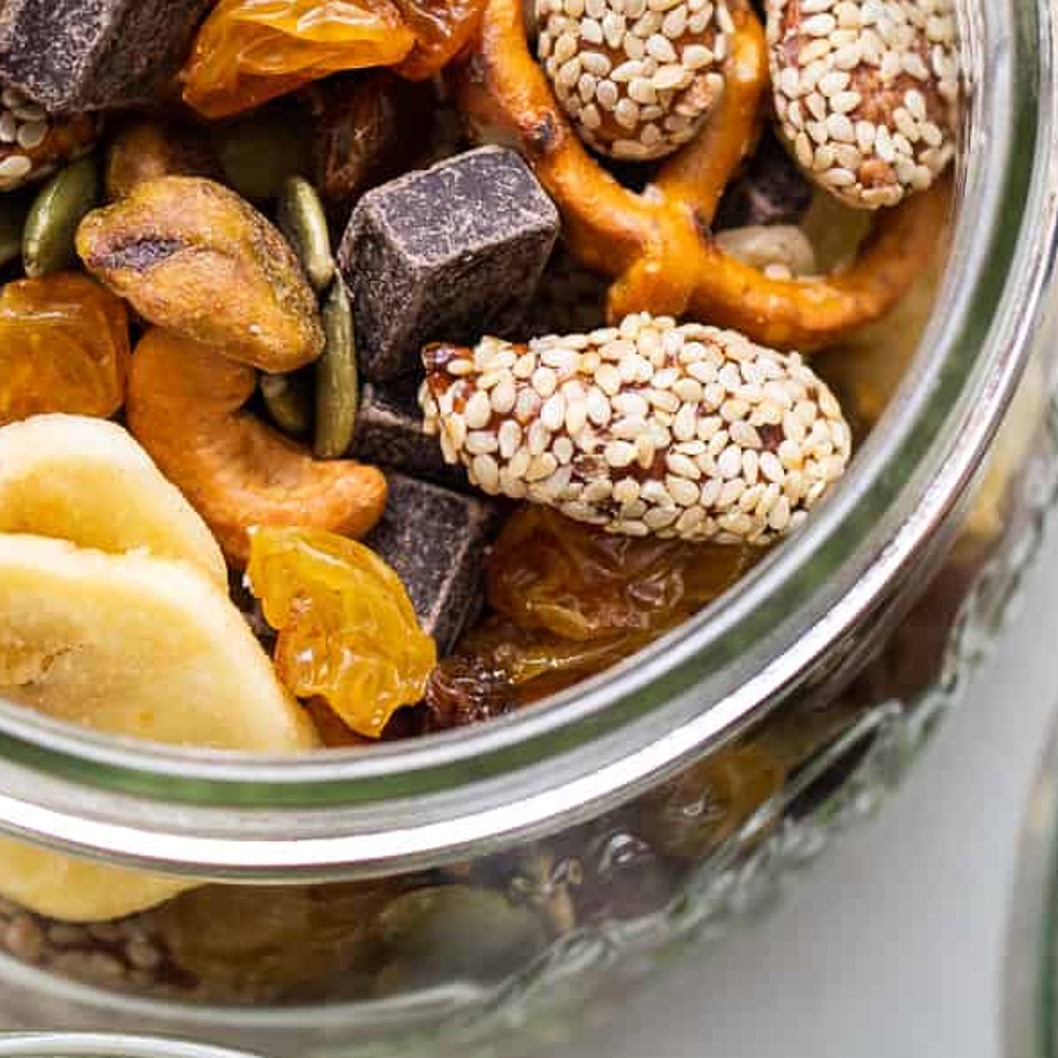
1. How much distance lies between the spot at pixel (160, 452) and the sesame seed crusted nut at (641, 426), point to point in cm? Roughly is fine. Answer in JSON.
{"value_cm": 3}
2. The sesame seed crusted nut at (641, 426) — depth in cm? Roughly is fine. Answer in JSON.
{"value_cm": 28}
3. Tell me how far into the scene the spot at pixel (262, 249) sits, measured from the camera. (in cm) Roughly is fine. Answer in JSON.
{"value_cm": 29}
